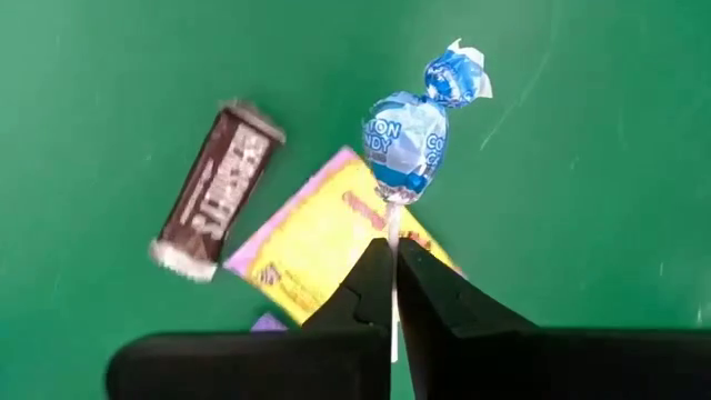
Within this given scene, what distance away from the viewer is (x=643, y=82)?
156 millimetres

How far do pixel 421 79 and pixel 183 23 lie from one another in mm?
101

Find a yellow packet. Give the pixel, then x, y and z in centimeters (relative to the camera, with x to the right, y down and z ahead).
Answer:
[323,238], at (-1.3, 1.7, 15.8)

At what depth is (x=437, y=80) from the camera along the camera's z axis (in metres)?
0.091

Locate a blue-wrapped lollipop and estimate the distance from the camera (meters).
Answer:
(406, 133), 0.084 meters

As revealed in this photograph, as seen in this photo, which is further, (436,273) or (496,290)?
(496,290)

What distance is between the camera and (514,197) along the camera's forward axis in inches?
6.70

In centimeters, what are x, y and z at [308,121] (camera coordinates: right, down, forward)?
(-2.0, -3.3, 15.9)

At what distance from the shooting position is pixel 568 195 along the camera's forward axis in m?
0.170

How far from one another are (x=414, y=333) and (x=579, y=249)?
5.45 inches

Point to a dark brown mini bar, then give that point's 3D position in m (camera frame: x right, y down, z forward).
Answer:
(217, 189), at (-0.060, -0.004, 0.158)

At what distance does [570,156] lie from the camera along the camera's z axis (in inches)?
6.50

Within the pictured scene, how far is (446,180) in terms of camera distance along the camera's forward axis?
0.167 metres

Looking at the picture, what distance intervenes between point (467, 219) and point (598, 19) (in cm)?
10.0

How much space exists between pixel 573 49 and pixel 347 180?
11.1 centimetres

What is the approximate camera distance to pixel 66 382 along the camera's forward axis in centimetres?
19.6

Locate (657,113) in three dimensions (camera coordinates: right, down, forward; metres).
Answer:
(0.135, -0.038, 0.160)

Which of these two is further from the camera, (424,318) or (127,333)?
(127,333)

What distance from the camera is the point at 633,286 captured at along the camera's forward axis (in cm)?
18.5

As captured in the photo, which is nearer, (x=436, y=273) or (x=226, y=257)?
(x=436, y=273)
